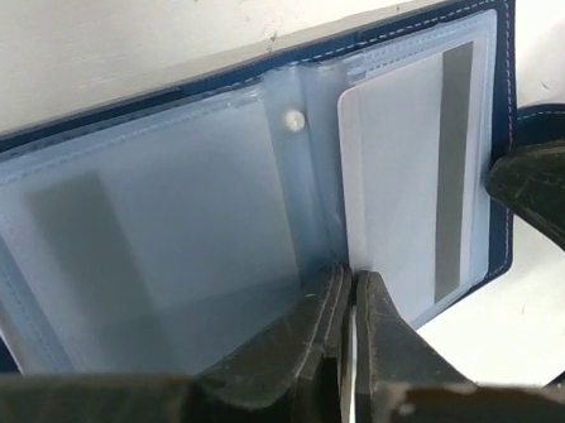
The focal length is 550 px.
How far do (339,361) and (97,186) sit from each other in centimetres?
6.1

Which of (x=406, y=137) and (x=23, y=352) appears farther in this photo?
(x=406, y=137)

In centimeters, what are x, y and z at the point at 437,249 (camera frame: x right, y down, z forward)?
(5.0, 1.2, 17.2)

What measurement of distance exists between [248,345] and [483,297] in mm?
137

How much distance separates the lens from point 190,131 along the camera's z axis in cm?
12.4

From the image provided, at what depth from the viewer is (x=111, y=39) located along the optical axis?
0.113m

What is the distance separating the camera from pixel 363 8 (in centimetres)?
13.5

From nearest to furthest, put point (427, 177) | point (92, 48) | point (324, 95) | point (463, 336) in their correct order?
point (92, 48)
point (324, 95)
point (427, 177)
point (463, 336)

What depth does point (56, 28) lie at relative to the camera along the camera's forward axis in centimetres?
10.8

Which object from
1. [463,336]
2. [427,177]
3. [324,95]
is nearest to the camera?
[324,95]

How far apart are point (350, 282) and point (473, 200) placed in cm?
6.6

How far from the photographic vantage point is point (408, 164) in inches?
6.07

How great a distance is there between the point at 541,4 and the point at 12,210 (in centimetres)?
15.5

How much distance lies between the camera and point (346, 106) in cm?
13.6

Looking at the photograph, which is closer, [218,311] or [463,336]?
[218,311]

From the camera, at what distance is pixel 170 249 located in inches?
5.18

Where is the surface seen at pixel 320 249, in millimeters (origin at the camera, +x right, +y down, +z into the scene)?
(11, 10, 152)

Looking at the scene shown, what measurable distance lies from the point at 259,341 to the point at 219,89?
0.059m

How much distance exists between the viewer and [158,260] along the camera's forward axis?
13.1 cm

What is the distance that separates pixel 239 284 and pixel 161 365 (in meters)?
0.027

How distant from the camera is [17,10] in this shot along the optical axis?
0.105 metres

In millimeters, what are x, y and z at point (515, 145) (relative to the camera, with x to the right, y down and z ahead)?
(76, -22, 171)

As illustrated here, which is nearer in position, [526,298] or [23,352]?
[23,352]
